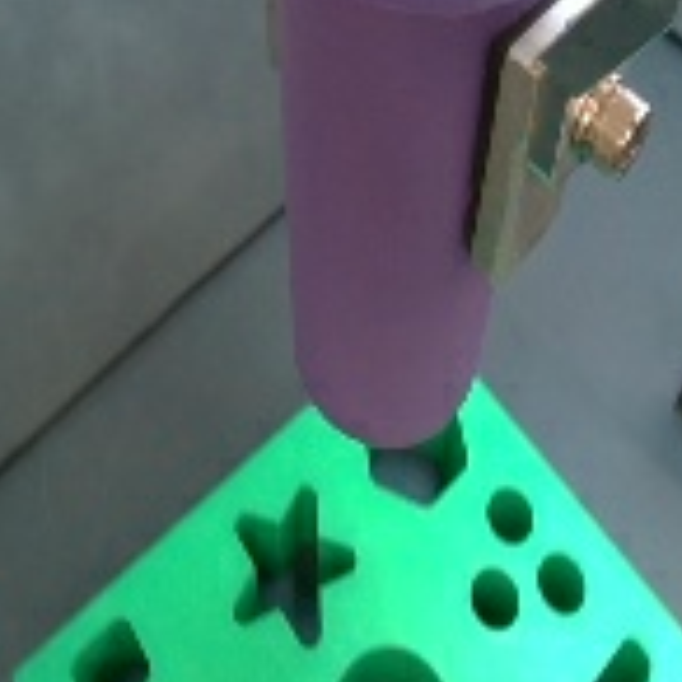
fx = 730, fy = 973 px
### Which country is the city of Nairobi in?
Nairobi is in Kenya.

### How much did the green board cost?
The photo doesn't show what the green board cost, so I can't tell.

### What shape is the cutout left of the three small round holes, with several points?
A star.

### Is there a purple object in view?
Yes, there is.

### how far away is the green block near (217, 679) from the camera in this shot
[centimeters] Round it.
31

